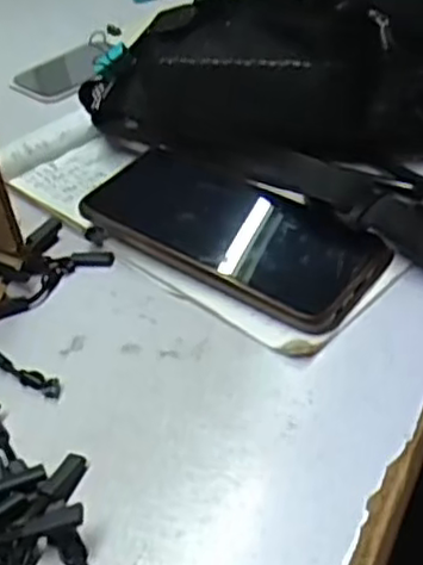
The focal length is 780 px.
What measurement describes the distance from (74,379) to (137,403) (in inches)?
1.42

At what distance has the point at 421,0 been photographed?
465 millimetres

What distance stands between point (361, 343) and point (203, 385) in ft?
0.256

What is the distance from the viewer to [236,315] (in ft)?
1.288

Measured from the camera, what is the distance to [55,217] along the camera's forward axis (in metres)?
0.475

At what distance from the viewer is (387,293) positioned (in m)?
0.395

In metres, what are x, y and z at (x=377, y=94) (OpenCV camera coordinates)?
(0.099, -0.111, 0.456)

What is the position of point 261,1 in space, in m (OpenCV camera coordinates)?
(0.030, -0.166, 0.448)

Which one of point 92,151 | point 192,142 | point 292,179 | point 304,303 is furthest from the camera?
point 92,151

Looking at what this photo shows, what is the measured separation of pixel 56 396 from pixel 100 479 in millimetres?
54

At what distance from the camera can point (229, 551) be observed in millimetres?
299

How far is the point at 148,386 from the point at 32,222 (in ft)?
0.549

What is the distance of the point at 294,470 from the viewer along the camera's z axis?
0.325 metres

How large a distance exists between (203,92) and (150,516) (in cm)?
26.4

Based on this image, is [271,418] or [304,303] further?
[304,303]

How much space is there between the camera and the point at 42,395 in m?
0.369

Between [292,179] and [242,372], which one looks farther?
[292,179]

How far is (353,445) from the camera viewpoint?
0.332 meters

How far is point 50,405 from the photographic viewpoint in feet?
1.196

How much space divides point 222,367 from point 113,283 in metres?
0.091

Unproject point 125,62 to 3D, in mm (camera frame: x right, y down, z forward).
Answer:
(-57, -146, 504)

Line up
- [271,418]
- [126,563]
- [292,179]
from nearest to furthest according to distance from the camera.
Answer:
[126,563] → [271,418] → [292,179]

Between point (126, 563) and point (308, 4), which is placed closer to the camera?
point (126, 563)
